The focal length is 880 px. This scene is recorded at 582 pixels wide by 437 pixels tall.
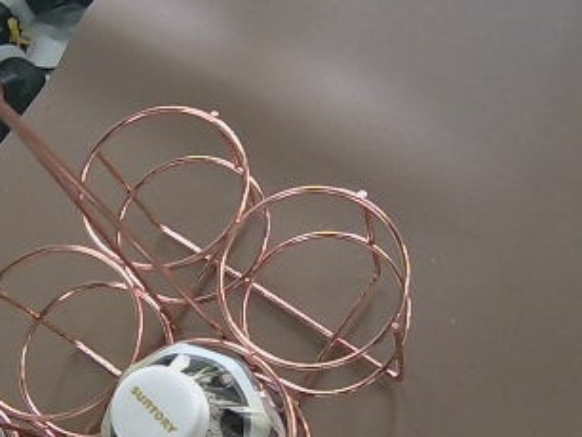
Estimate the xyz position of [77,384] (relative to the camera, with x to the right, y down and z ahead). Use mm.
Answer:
(-130, 101, 524)

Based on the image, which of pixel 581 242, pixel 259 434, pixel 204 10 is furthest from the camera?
pixel 204 10

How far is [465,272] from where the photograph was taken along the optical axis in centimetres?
50.1

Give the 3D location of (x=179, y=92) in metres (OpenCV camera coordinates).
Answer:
(-0.073, -0.082, 0.579)

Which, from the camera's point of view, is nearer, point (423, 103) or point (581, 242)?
point (581, 242)

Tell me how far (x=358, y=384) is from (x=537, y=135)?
0.574ft

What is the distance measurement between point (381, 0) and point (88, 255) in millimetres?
244

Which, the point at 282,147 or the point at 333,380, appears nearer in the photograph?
the point at 333,380

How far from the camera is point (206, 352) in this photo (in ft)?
1.081

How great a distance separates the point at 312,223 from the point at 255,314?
6.4 centimetres

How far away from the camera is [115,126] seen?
0.572 meters

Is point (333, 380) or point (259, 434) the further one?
point (333, 380)

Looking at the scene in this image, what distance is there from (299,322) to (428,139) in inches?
5.20

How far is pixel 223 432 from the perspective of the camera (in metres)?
0.316

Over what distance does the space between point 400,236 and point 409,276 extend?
2.3 cm

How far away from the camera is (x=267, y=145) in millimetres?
553

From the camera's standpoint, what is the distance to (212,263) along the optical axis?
533 millimetres

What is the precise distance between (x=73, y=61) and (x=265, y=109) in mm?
144

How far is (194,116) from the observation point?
0.570 metres

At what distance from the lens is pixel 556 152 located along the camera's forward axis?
1.686 feet

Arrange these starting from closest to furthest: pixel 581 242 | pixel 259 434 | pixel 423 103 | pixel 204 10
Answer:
pixel 259 434 < pixel 581 242 < pixel 423 103 < pixel 204 10

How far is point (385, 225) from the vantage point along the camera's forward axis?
0.521 metres

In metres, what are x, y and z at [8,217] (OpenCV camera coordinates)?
(-0.186, -0.001, 0.573)
